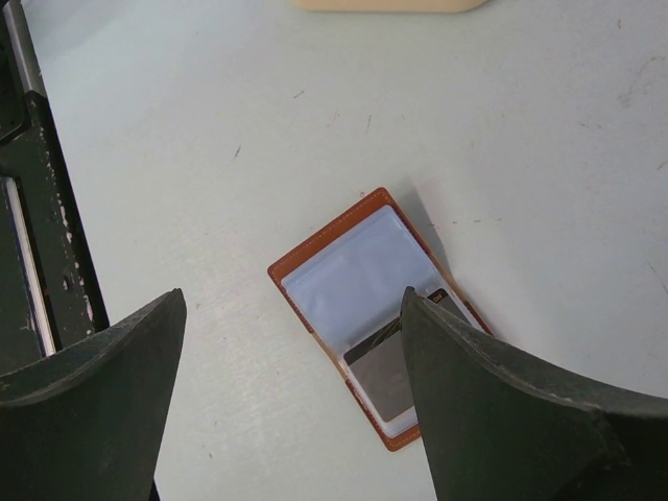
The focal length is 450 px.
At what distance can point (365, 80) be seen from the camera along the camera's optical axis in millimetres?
366

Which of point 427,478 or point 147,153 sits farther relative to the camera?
point 147,153

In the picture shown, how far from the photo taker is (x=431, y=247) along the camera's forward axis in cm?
33.3

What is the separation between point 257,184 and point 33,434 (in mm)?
324

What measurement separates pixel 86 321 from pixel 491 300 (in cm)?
34.0

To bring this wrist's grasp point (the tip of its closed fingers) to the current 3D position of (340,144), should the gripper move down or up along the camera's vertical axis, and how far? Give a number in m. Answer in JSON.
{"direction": "up", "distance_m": 0.102}

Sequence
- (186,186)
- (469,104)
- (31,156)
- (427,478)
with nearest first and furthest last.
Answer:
(427,478)
(469,104)
(186,186)
(31,156)

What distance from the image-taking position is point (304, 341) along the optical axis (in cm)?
34.3

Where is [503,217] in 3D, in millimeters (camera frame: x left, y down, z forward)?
(-118, -23, 326)

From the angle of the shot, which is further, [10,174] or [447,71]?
[10,174]

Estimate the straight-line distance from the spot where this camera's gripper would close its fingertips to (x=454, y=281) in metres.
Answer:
0.203

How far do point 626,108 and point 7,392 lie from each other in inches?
14.78

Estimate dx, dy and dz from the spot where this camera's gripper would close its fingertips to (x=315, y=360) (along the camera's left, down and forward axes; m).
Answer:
(0.000, 0.066, 0.190)

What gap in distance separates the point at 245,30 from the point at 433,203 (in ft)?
0.763

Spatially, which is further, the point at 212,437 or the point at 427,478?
the point at 212,437

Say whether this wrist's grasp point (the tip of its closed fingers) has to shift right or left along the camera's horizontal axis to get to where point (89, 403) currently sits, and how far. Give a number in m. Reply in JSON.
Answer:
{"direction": "left", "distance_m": 0.029}

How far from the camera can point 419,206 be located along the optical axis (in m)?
0.340

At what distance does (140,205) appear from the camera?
15.63 inches

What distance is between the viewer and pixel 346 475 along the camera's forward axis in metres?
0.320

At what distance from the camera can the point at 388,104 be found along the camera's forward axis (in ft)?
1.175

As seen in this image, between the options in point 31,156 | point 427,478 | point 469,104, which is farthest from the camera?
point 31,156

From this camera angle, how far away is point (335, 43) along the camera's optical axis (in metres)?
0.377

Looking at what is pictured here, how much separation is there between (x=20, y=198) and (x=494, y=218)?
17.52 inches

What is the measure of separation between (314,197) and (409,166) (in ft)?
0.252

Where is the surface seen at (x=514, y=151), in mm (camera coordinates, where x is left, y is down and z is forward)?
(-128, -70, 331)

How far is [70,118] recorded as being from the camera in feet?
1.420

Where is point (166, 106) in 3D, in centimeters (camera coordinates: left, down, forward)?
(15.6, -13.4, 40.7)
